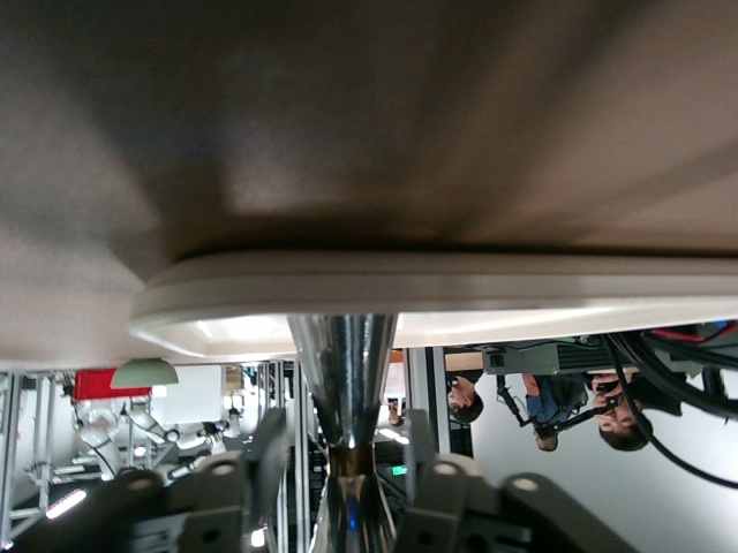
foreground pick, the spot at pixel (261, 477) vs the spot at pixel (642, 324):
The spot at pixel (261, 477).
foreground pick, the spot at pixel (221, 328) vs the spot at pixel (680, 263):
The spot at pixel (680, 263).
foreground pick, the jigger at pixel (341, 368) vs the spot at pixel (570, 535):
The spot at pixel (570, 535).
the spot at pixel (358, 434) distance to camera:
5.1 inches.
